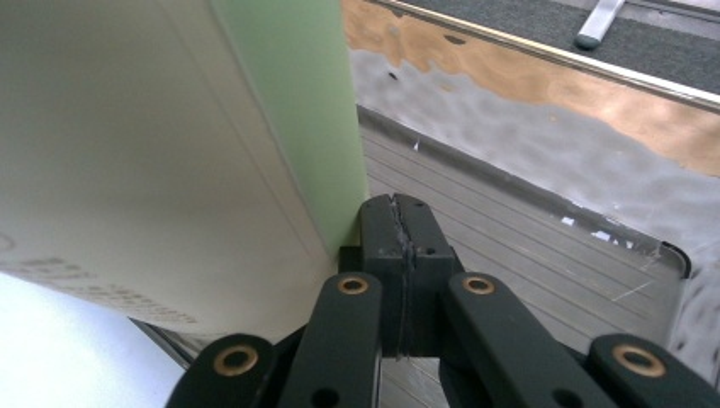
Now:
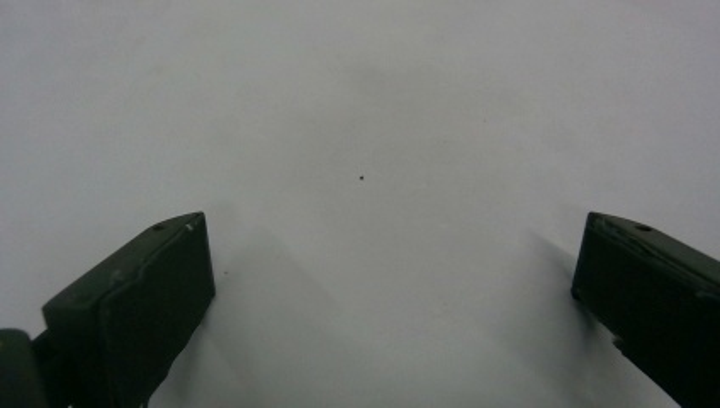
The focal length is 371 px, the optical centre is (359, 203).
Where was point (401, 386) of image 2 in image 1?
out of view
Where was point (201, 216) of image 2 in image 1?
on the gripper
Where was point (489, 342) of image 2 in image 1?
out of view
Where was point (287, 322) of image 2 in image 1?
out of view
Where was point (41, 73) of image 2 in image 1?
out of view
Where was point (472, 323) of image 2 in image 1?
out of view
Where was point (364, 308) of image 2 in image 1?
out of view
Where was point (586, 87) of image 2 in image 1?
out of view
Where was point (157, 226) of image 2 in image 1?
on the gripper
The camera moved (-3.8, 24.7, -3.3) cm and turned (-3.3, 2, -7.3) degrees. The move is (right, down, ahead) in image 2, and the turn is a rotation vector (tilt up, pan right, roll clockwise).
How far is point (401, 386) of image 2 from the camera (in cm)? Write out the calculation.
Same point in image 1: out of view, so can't triangulate
Depth ≈ 8.6 cm
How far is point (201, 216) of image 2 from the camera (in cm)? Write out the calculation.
Same point in image 1: it moves with the camera, so can't triangulate
Depth ≈ 8.1 cm
